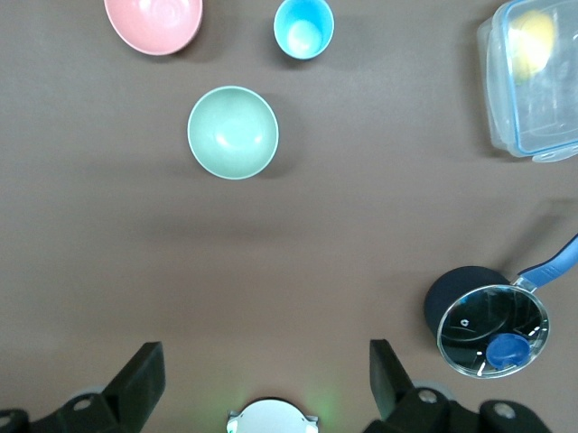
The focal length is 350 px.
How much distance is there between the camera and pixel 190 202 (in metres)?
0.61

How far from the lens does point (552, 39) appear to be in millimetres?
490

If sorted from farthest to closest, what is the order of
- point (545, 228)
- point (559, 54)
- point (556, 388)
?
point (556, 388) → point (545, 228) → point (559, 54)

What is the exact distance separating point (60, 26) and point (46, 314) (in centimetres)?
52.4

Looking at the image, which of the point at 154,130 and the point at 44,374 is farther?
the point at 44,374

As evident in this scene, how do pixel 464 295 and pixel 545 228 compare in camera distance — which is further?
pixel 545 228

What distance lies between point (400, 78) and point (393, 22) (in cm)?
8.1

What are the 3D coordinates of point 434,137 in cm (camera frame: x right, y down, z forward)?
(22.9, -12.9, 55.6)

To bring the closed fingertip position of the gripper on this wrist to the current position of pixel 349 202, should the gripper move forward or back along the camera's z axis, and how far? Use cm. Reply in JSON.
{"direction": "forward", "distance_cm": 42.9}

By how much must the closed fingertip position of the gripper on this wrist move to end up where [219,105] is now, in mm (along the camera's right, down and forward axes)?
(-97, -229, 363)

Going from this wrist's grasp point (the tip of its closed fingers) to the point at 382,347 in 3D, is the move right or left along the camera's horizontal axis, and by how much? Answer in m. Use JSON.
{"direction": "right", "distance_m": 0.047}

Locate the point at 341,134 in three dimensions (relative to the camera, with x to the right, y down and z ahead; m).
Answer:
(0.081, -0.134, 0.562)

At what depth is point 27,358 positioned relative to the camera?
2.341 ft

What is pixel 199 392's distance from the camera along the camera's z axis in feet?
2.38

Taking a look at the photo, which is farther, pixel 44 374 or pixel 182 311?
pixel 44 374

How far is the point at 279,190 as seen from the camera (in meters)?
0.59

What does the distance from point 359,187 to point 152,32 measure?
1.317ft

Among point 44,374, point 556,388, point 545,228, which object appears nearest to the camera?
point 545,228

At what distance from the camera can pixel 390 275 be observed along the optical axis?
2.057 feet

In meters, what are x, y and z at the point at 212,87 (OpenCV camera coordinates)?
(-0.125, -0.207, 0.553)

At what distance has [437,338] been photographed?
1.848 ft

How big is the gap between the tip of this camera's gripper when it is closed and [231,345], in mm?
565

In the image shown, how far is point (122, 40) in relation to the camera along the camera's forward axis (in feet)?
1.76

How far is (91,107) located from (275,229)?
0.36 metres

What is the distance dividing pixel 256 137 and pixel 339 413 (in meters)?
0.58

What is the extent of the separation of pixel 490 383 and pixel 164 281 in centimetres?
66.3

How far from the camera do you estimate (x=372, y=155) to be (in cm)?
56.9
